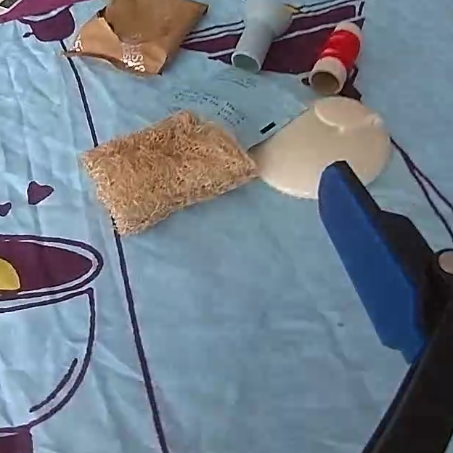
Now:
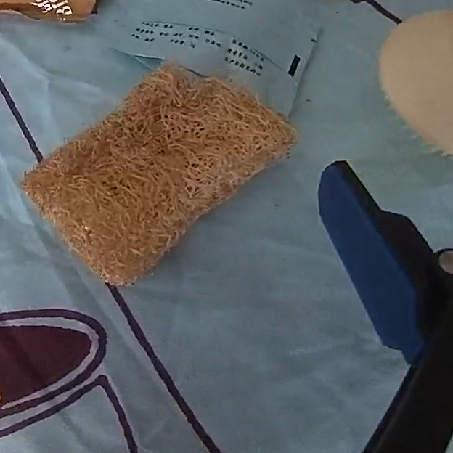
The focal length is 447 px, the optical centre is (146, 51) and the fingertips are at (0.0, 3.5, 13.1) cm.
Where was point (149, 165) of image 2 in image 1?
[158, 159]
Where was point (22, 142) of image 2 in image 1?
[89, 142]
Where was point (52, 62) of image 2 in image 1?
[123, 99]
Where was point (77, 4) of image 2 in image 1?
[149, 66]
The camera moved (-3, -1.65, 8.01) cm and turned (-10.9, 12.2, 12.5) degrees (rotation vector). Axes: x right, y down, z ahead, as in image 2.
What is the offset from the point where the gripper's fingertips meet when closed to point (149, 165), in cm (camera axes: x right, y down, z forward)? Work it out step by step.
In image 1: (158, 159)
Lens distortion: small
Corrected for the turn = (158, 159) rotated by (10.9, -12.2, -12.5) degrees = (77, 78)
Disparity in y = 78 - 165 = -87 px
Pixels from centre = 78 - 51 = 27 px
Depth = (focal length * move down - pixels from centre * move ahead) / disparity = (447 * (-1.65) - 27 * 8.01) / (-87) = (-737.55 - 216.27) / (-87) = -953.82 / (-87) = 11.0 cm
Right of the camera = (x - centre x) * depth / focal length = (149 - 146) * 11.0 / 447 = 0.1 cm
Down from the camera = (y - centre y) * depth / focal length = (165 - 51) * 11.0 / 447 = 2.8 cm
Offset = (right, down, depth) - fingertips = (0.1, 2.8, 11.0) - (0.0, 3.5, 13.1) = (0.1, -0.7, -2.1) cm
Between the fingers? maybe
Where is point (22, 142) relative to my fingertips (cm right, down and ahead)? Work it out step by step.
In image 1: (89, 142)
Lens distortion: small
Corrected for the turn = (89, 142) rotated by (10.9, -12.2, -12.5) degrees = (4, 79)
Disparity in y = 79 - 142 = -63 px
Pixels from centre = 79 - 51 = 28 px
Depth = (focal length * move down - pixels from centre * move ahead) / disparity = (447 * (-1.65) - 28 * 8.01) / (-63) = (-737.55 - 224.28) / (-63) = -961.83 / (-63) = 15.3 cm
Right of the camera ~ -4.4 cm
Down from the camera ~ 3.3 cm
Offset = (right, down, depth) - fingertips = (-4.4, 3.3, 15.3) - (0.0, 3.5, 13.1) = (-4.4, -0.2, 2.2) cm
Between the fingers? no
